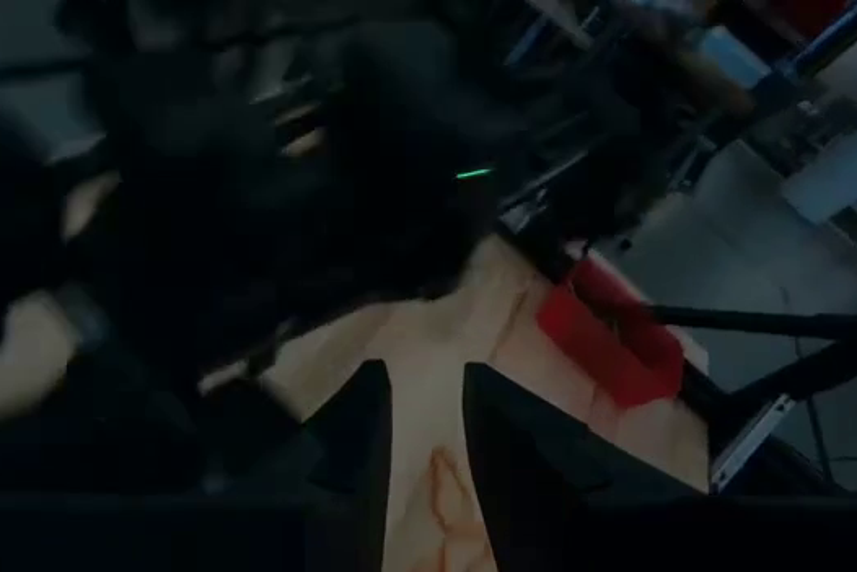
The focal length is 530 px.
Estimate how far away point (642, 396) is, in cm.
64.9
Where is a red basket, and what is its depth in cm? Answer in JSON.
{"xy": [631, 356], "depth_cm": 63.2}
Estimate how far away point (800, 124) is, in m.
4.55
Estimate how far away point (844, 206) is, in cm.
447.4
